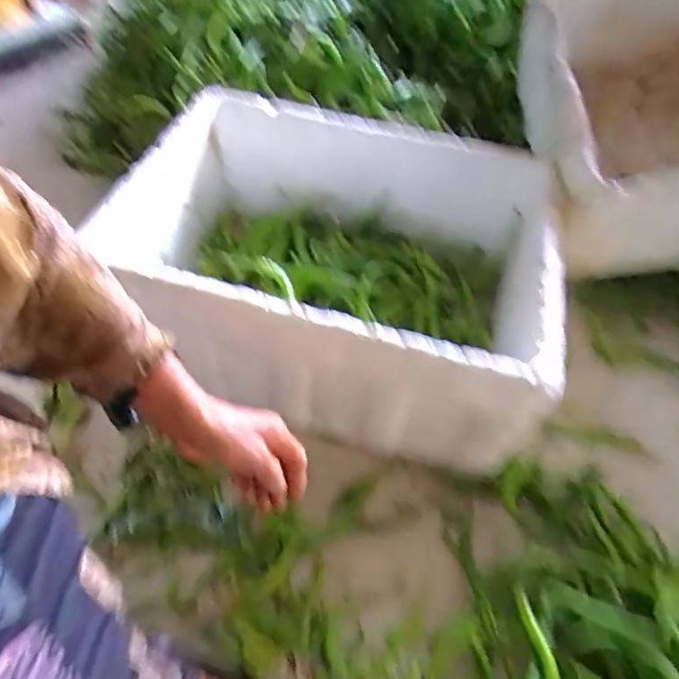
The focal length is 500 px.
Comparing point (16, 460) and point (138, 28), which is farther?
point (138, 28)

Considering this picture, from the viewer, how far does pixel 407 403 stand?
0.601 metres

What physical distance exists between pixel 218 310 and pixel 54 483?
27.8cm

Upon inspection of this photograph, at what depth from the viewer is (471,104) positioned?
1.192m

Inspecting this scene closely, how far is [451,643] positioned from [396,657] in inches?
2.55

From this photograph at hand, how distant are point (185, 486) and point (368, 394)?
29.5 centimetres

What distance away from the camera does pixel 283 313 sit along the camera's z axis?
1.824 feet

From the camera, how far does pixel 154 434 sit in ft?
2.344

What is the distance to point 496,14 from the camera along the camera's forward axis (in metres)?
1.010

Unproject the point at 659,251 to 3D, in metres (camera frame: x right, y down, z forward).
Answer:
(0.456, -0.126, 0.720)

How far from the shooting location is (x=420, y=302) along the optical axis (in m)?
0.799

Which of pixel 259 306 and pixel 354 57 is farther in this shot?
pixel 354 57

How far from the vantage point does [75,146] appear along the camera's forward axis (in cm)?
115.0

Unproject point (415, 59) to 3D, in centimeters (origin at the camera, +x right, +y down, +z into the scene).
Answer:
(18.8, -69.2, 123.6)

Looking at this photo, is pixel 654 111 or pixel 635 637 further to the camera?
pixel 654 111

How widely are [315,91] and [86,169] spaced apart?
563 mm

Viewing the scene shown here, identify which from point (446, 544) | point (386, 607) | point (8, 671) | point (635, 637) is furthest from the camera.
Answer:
point (446, 544)

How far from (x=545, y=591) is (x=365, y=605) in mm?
207

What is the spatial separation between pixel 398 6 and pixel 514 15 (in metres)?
0.295

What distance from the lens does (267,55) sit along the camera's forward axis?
107.4 centimetres

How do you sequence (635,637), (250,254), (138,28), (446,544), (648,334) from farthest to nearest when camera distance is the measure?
1. (138,28)
2. (648,334)
3. (250,254)
4. (446,544)
5. (635,637)

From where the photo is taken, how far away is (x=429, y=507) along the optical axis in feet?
2.279

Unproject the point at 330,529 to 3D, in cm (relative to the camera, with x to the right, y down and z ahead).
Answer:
(-1.3, 25.0, 66.3)
